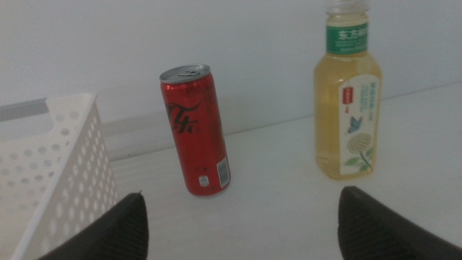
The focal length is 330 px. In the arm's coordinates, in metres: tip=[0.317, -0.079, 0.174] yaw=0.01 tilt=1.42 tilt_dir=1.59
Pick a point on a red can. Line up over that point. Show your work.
Red can: pixel (186, 80)
Spot straight below the gripper: below the picture
Offset right in the picture: about -0.047 m
Offset up in the picture: about 0.202 m
Picture right, in the arm's axes = (cos(yaw), sin(yaw)) = (cos(0.01), sin(0.01)) = (1.000, 0.010)
Picture up, in the arm's axes = (-sin(yaw), cos(yaw)) = (-0.010, 1.000)
Move = offset right * picture right + offset up * picture up = -0.047 * (1.000, 0.010) + 0.202 * (-0.010, 1.000) = (-0.049, 0.202) m
Target = tip + move = (0.317, -0.079) + (-0.049, 0.202) = (0.268, 0.123) m
Distance to move = sqrt((-0.049)^2 + 0.202^2) = 0.208 m
Lined up to begin with (within 0.02 m)? 0.208 >= 0.02, so no
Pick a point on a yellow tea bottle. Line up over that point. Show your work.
Yellow tea bottle: pixel (347, 71)
Spot straight below the gripper: below the picture
Offset right in the picture: about 0.108 m
Offset up in the picture: about 0.218 m
Picture right, in the arm's axes = (cos(yaw), sin(yaw)) = (cos(0.01), sin(0.01)) = (1.000, 0.010)
Picture up, in the arm's axes = (-sin(yaw), cos(yaw)) = (-0.010, 1.000)
Move = offset right * picture right + offset up * picture up = 0.108 * (1.000, 0.010) + 0.218 * (-0.010, 1.000) = (0.106, 0.219) m
Target = tip + move = (0.317, -0.079) + (0.106, 0.219) = (0.423, 0.140) m
Distance to move = sqrt(0.106^2 + 0.219^2) = 0.243 m
Lined up to begin with (within 0.02 m)? 0.243 >= 0.02, so no
